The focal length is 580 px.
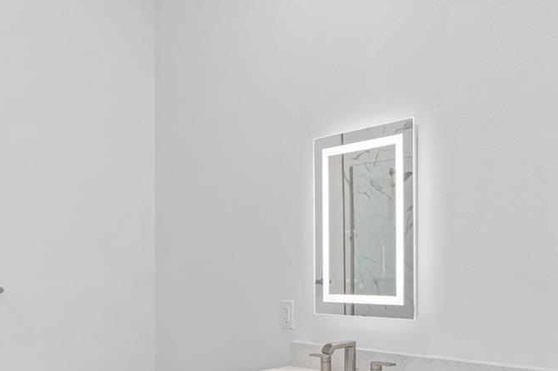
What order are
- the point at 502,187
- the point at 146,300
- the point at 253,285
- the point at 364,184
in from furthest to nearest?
the point at 146,300, the point at 253,285, the point at 364,184, the point at 502,187

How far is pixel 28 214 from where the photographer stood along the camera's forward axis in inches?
111

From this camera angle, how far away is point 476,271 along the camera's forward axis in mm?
1655

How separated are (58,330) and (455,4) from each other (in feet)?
7.12

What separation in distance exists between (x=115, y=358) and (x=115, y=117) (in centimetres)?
115

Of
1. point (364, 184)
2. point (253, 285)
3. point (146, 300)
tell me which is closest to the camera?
point (364, 184)

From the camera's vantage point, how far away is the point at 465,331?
65.6 inches

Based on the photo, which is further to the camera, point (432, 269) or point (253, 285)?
point (253, 285)

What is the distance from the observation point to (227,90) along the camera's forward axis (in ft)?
9.12

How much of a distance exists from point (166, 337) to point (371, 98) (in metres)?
1.65

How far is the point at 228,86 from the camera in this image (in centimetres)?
278

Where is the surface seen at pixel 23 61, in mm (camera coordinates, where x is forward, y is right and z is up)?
(2902, -1030, 492)

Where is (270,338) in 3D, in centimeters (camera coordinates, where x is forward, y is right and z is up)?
(239, -3, -63)

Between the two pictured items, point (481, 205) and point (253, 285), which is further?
point (253, 285)

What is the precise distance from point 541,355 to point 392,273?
0.59 meters

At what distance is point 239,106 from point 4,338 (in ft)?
4.51

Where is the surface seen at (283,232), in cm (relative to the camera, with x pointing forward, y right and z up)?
(240, 3, -20)

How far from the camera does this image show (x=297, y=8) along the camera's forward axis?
8.02 ft

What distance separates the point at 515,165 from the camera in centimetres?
158

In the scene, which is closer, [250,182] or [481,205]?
[481,205]

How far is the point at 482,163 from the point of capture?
168 cm

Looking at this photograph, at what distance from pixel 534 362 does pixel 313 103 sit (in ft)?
4.23

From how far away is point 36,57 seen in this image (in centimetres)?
294
